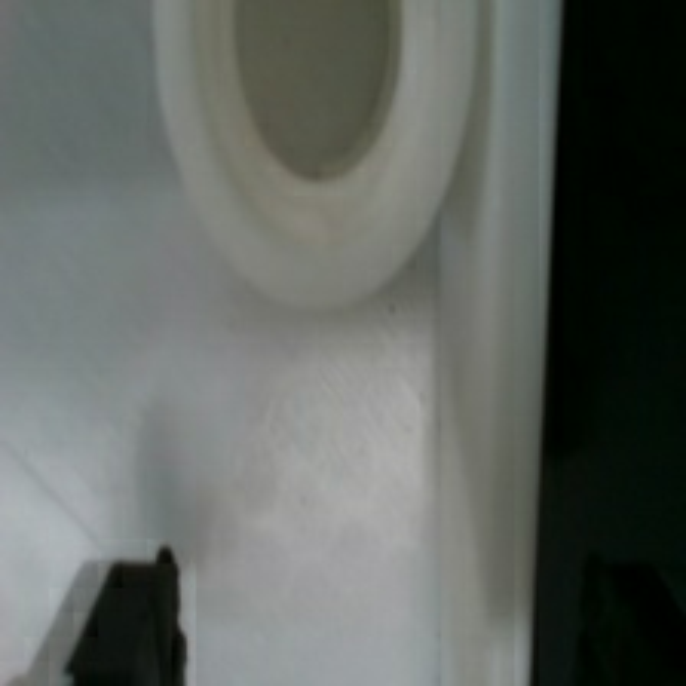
the spot at pixel (182, 488) depth value:
97 mm
depth reading for the spot at pixel (623, 470):
89 mm
the spot at pixel (222, 626) distance from viewpoint:
104 mm
measured depth of the round corner socket at pixel (307, 139):
84 mm
depth to the spot at pixel (78, 454):
95 mm
